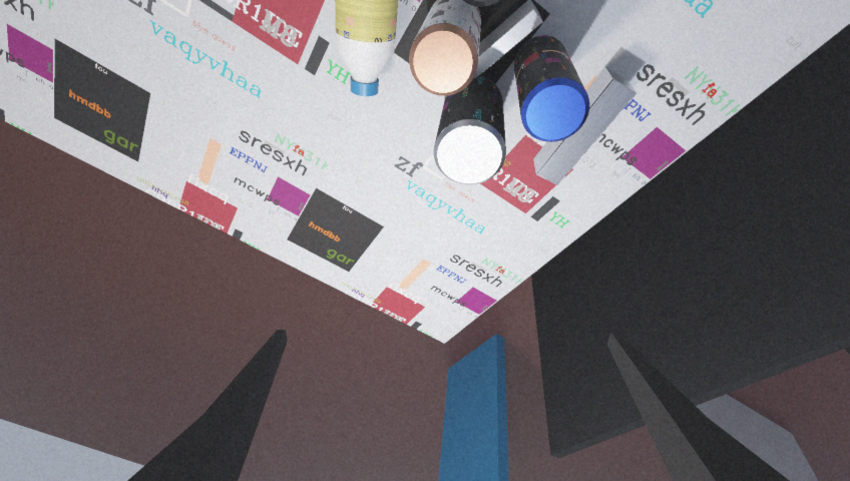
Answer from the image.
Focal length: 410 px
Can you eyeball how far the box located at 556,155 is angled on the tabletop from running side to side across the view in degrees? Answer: 64 deg.
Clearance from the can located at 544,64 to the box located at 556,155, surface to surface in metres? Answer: 0.034 m.
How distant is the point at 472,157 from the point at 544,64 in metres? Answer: 0.096 m.
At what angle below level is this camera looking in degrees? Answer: 49 deg.
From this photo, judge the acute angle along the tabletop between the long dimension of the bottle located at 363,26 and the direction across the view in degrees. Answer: 83 deg.
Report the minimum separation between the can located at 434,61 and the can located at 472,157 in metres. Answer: 0.028 m.
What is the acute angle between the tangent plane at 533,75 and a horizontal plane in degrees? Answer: 90 deg.
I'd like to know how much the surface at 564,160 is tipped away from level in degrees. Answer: 0 deg.
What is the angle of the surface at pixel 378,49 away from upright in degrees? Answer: 52 deg.
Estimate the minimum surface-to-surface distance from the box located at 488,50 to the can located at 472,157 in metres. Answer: 0.010 m.
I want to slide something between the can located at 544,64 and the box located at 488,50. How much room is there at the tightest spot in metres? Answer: 0.014 m.
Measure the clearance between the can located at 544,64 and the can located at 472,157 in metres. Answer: 0.022 m.
